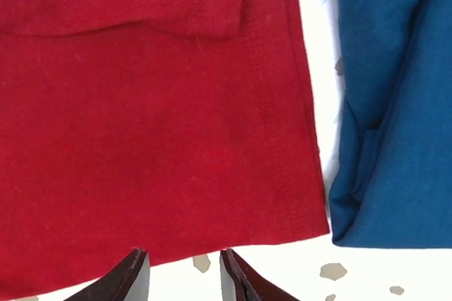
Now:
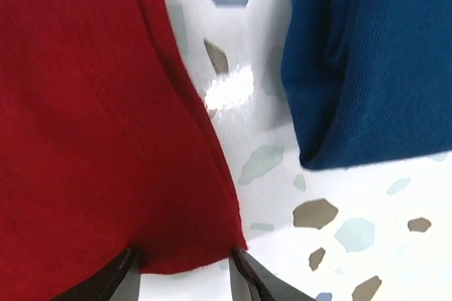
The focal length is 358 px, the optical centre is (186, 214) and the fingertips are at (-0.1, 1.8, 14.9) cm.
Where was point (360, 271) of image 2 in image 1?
out of view
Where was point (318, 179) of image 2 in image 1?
[339, 252]
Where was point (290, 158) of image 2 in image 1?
[327, 238]
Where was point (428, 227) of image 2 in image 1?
[402, 292]
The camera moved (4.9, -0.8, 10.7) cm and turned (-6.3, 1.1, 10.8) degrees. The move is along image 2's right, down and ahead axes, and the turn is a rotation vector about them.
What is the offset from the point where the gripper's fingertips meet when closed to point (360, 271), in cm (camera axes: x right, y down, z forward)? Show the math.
Match in image 1: out of view, so can't triangulate
Depth by eye ≈ 18.0 cm
Right of the camera = (x - centre x) × depth / focal length = (360 - 186) × 18.0 / 358 = 8.7 cm
Down from the camera = (y - centre y) × depth / focal length = (271 - 214) × 18.0 / 358 = 2.9 cm
From the fingertips = (right, down, depth) - fingertips = (8.7, 2.9, 18.0) - (-0.1, 1.8, 14.9) = (8.8, 1.1, 3.1) cm
Between the fingers? no
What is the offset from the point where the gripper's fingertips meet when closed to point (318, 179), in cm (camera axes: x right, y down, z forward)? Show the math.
Match in image 1: (339, 252)
Lens distortion: small
Corrected for the turn = (339, 252) rotated by (6.3, -1.1, -10.8) degrees = (331, 184)
Shift in x = 331 - 318 = 13 px
Pixels from centre = 331 - 186 = 145 px
Depth = (focal length × move right - pixels from centre × move ahead) / shift = (358 × 4.9 - 145 × 10.7) / 13 = (1754.2 - 1551.5) / 13 = 202.7 / 13 = 15.6 cm
Right of the camera = (x - centre x) × depth / focal length = (318 - 186) × 15.6 / 358 = 5.8 cm
Down from the camera = (y - centre y) × depth / focal length = (179 - 214) × 15.6 / 358 = -1.5 cm
From the fingertips = (right, down, depth) - fingertips = (5.8, -1.5, 15.6) - (-0.1, 1.8, 14.9) = (5.9, -3.3, 0.7) cm
Between the fingers? no
